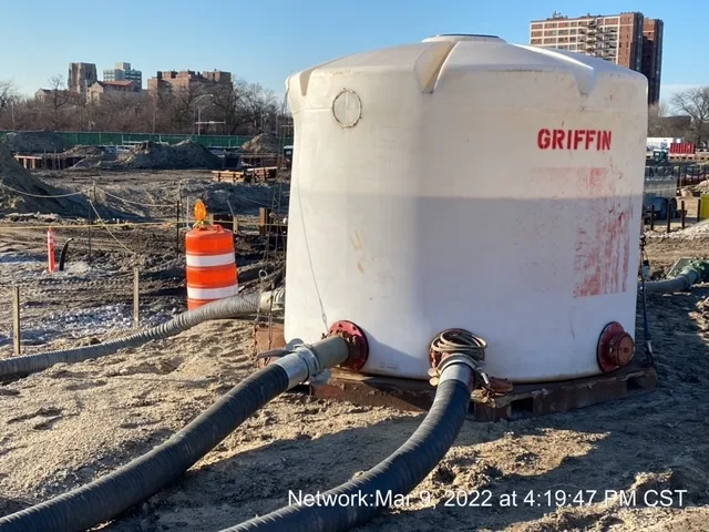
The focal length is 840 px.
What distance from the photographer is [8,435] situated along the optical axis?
224 inches

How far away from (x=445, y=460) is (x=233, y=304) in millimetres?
4120

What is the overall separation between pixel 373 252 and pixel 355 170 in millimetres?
610

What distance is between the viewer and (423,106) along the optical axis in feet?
19.2

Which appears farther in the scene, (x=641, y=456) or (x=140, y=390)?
(x=140, y=390)

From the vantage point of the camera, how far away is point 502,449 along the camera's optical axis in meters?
5.37

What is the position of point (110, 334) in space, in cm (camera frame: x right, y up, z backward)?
(-289, -81, -997)

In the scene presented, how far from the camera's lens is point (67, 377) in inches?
284

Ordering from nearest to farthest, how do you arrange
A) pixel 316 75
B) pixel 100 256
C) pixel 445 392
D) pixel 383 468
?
pixel 383 468 → pixel 445 392 → pixel 316 75 → pixel 100 256

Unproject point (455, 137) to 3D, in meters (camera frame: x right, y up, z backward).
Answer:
(0.70, 0.88, -5.83)

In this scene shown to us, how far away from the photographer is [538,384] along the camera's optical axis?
6176mm

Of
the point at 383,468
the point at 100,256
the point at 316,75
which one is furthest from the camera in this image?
the point at 100,256

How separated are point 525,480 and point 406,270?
177 cm

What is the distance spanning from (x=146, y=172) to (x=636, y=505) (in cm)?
4743

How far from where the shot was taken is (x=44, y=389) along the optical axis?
6.75 metres

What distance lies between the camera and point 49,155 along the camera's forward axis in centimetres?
5103

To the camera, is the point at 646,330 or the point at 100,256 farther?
the point at 100,256

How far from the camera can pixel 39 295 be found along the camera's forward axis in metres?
13.7

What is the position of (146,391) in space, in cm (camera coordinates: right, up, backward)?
(-163, -99, -661)

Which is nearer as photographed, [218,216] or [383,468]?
[383,468]

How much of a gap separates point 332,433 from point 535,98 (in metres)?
2.69

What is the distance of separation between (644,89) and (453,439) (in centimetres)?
334

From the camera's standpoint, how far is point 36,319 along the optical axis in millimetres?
12039
